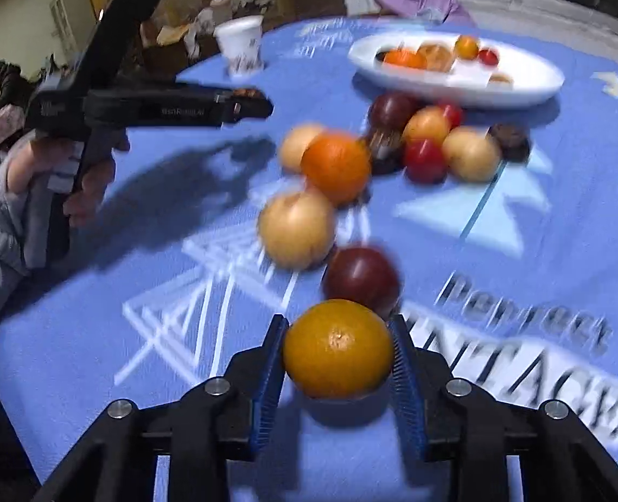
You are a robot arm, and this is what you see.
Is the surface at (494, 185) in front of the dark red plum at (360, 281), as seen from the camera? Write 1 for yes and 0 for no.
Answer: 0
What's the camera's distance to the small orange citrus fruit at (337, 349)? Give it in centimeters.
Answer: 9.9 centimeters
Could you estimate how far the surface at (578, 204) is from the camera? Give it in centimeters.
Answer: 18.8 centimeters
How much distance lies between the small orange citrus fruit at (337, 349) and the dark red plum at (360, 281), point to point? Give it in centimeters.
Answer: 5.1 centimeters
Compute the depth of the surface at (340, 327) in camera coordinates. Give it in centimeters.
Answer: 10.3 centimeters
